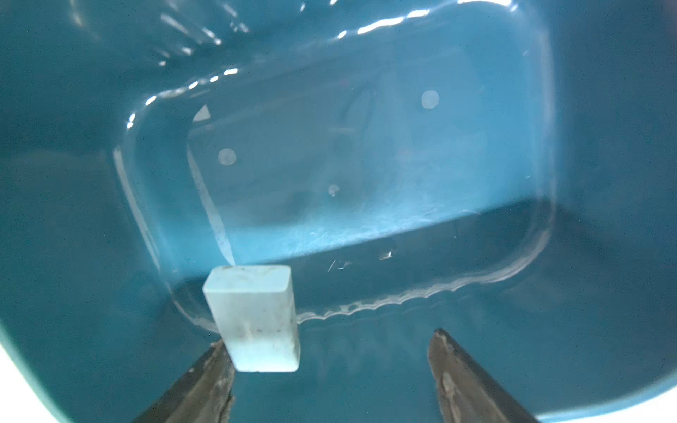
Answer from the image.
I'd like to know how much farther the teal storage box at (604, 183) is than the pale eraser at (252, 319) from where the camera is.
=> About 2.4 centimetres.
I'd like to know how much farther the spot at (476, 195) is than the spot at (490, 372) from where the camera is.
=> About 2.7 centimetres.
I'd like to know how much farther the spot at (506, 247) is than the spot at (70, 228) from where the camera is.
=> About 3.1 centimetres.
Tell me: the spot at (318, 47) or the spot at (256, 259), which is nearer the camera?
=> The spot at (318, 47).
Compute the norm of the vector from the teal storage box at (604, 183) to the pale eraser at (252, 319).
=> About 15.1 centimetres.
In this picture, how far from the camera is the spot at (86, 161)?
=> About 10.9 centimetres.
